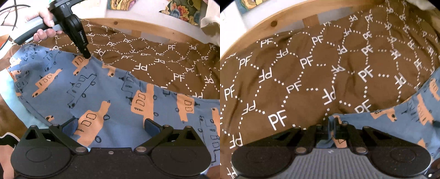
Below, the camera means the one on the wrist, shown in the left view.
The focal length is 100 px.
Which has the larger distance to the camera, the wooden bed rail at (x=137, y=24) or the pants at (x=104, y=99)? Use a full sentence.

Depth comparison of the wooden bed rail at (x=137, y=24) and the pants at (x=104, y=99): the farther is the wooden bed rail.

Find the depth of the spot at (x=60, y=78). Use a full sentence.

The spot at (x=60, y=78) appears at a camera distance of 23.3 cm.

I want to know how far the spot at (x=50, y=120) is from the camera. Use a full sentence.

The distance between the lens and the spot at (x=50, y=120) is 14.2 cm.

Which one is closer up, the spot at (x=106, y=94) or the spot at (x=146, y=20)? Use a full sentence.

Looking at the spot at (x=106, y=94) and the spot at (x=146, y=20), the camera sits closer to the spot at (x=106, y=94).

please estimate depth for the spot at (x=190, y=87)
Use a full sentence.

In camera coordinates, the spot at (x=190, y=87) has a depth of 19.0 cm.

